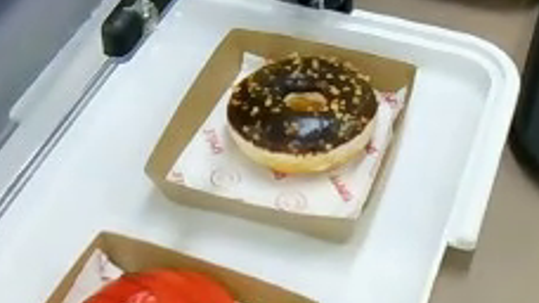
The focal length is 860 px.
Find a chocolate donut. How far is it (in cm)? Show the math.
Location: (301, 117)
Endpoints: (228, 113), (377, 113)
Apparent size = 377 - 228 = 149 px
Real size ≈ 9.3 cm
Distance = focal length · real size / apparent size = 860 · 9.3 / 149 = 53.7 cm
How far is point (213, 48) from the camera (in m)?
0.607
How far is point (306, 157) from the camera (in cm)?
50.8
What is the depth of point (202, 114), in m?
0.554
